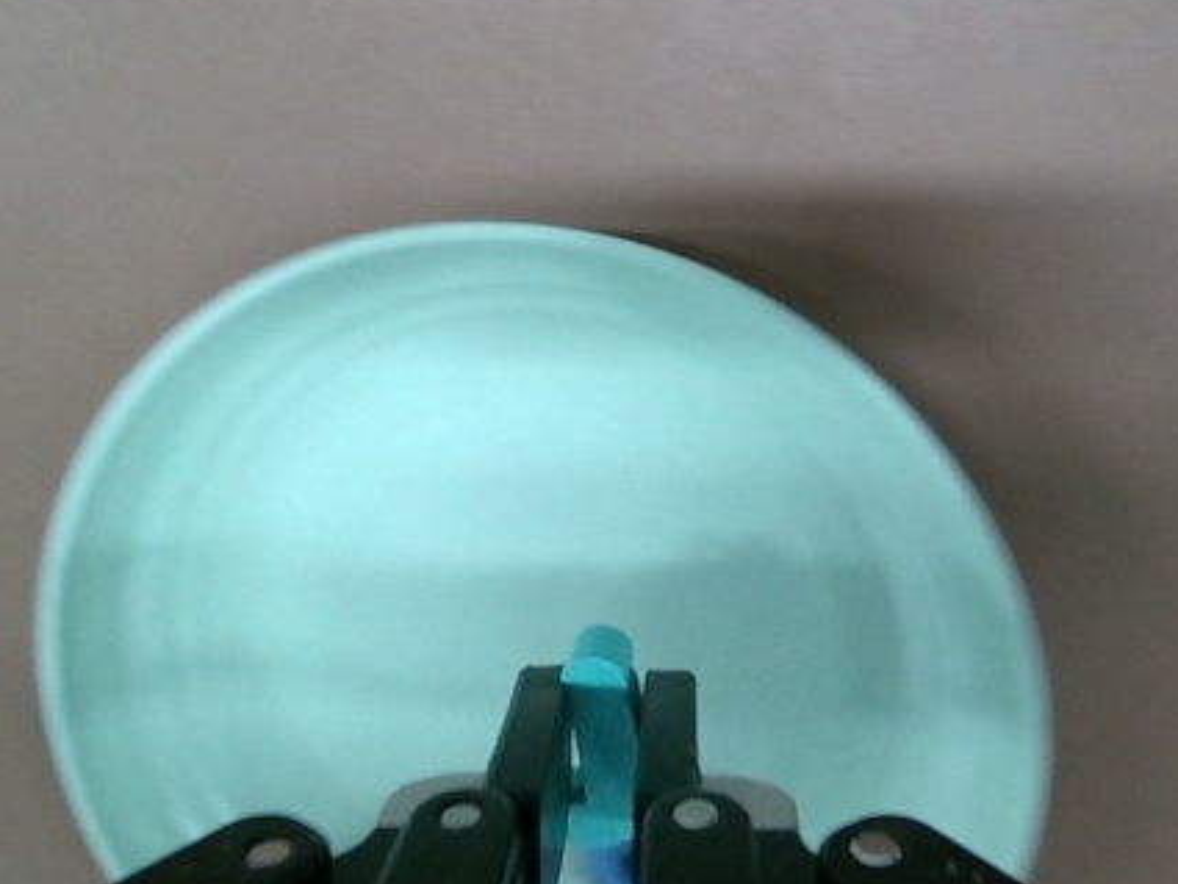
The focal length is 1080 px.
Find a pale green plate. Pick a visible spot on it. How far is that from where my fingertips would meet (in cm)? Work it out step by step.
Where the fingertips would meet: at (603, 731), depth ≈ 16.4 cm
Pale green plate: at (436, 450), depth ≈ 21.9 cm
Ahead = object depth − fingertip depth = 21.9 − 16.4 = 5.5 cm
Right of the fingertips ≈ -3.7 cm
Down from the fingertips ≈ -3.7 cm
Total distance = √(ahead² + right² + down²) = √(5.5² + (-3.7)² + (-3.7)²) = 7.6 cm
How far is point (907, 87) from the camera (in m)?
0.196
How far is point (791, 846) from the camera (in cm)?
12.0
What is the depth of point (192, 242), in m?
0.220
